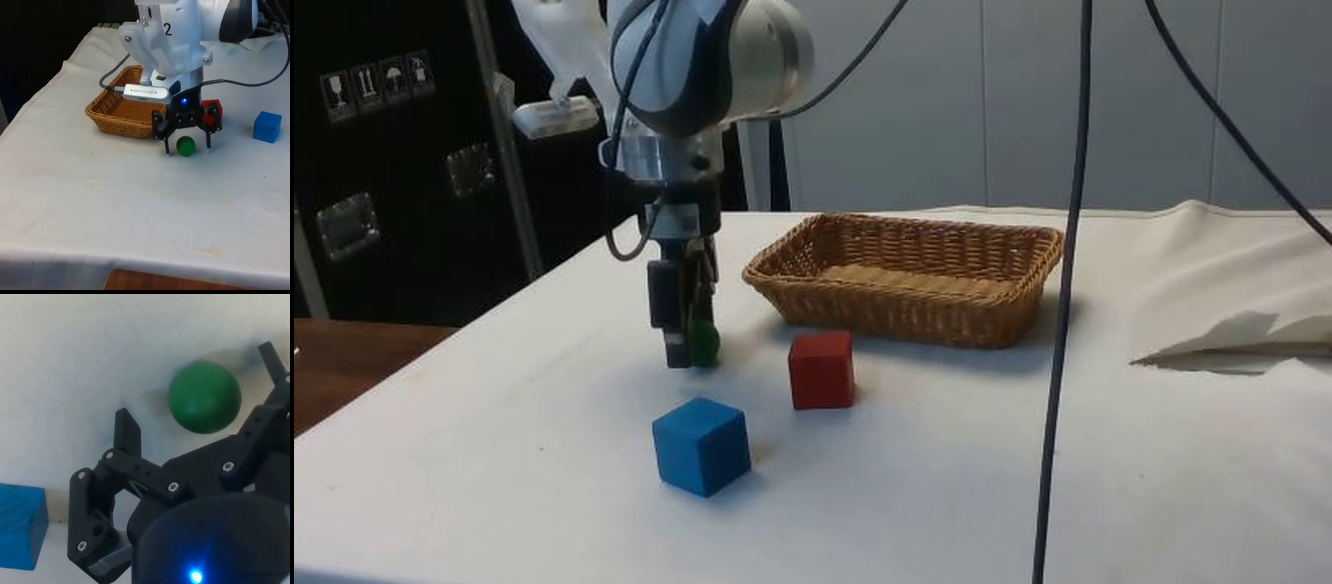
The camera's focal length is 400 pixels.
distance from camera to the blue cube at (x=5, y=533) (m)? 0.309 meters
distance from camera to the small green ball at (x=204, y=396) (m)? 0.221 meters
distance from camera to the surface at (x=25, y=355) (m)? 0.259 meters
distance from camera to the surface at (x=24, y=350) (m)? 0.257 meters
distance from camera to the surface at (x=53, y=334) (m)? 0.248 meters
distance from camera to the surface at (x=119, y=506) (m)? 0.354 meters
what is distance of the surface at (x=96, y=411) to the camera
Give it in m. 0.285 meters
